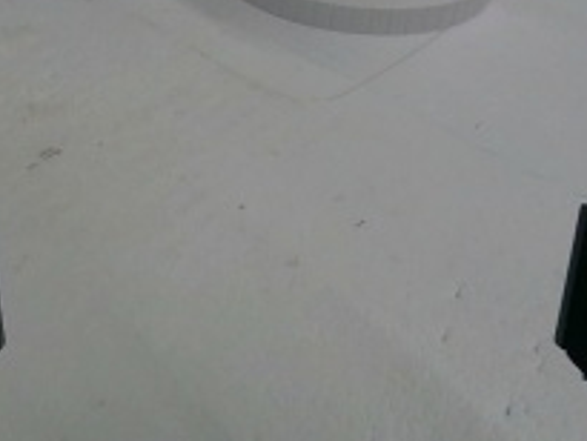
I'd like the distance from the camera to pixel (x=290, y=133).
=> It's 26.8 centimetres away.
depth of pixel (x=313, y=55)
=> Somewhere near 31.3 centimetres.
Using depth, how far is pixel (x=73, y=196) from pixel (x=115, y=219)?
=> Straight line: 2.1 centimetres.
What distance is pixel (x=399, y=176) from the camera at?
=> It's roughly 25.5 centimetres from the lens.
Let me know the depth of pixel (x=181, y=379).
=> It's roughly 18.1 centimetres from the lens.
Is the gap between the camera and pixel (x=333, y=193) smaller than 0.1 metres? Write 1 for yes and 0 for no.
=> 0
